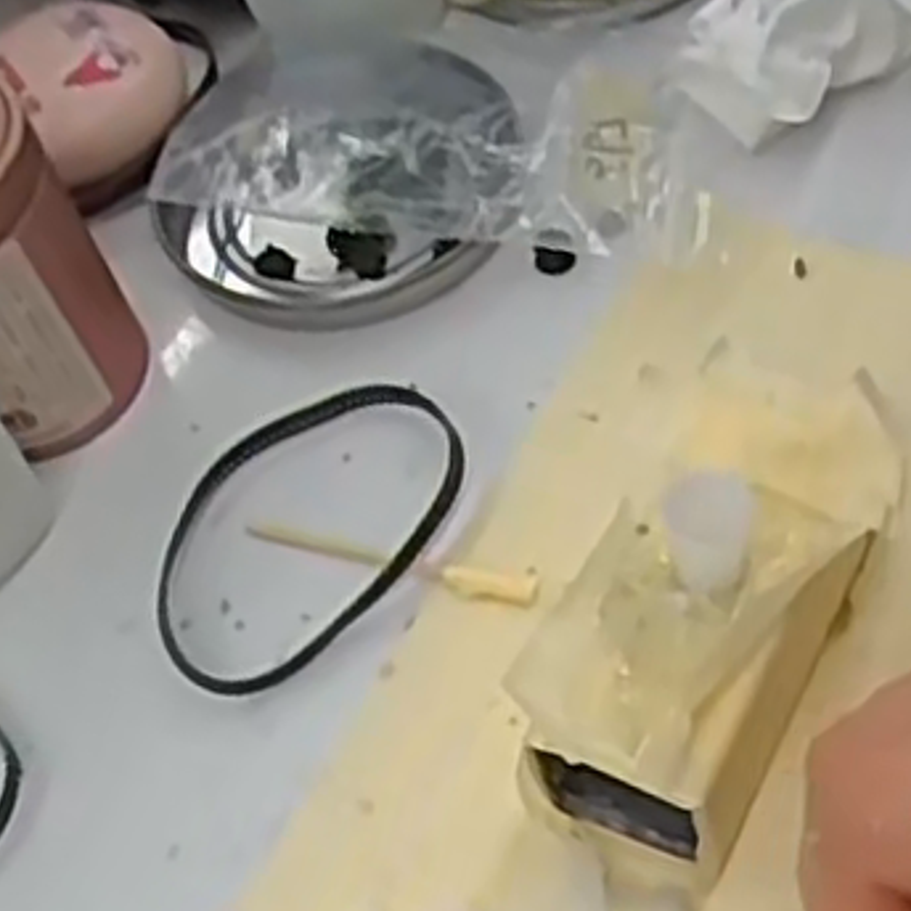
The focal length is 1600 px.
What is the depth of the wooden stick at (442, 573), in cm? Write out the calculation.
Edge pixels: (249, 535), (537, 593)
Physical size ≈ 5.5 cm
Apparent size = √((537 − 249)² + (593 − 535)²) = 294 px
Depth = focal length × physical size / apparent size = 1600 × 5.5 / 294 = 29.9 cm
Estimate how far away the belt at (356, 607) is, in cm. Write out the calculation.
Edge pixels: (165, 652), (436, 402)
Physical size ≈ 7.0 cm
Apparent size = √((436 − 165)² + (652 − 402)²) = 369 px
Depth = focal length × physical size / apparent size = 1600 × 7.0 / 369 = 30.4 cm
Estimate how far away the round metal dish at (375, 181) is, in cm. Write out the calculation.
Edge pixels: (150, 179), (507, 179)
Physical size ≈ 7.6 cm
Apparent size = 507 − 150 = 357 px
Depth = focal length × physical size / apparent size = 1600 × 7.6 / 357 = 34.1 cm
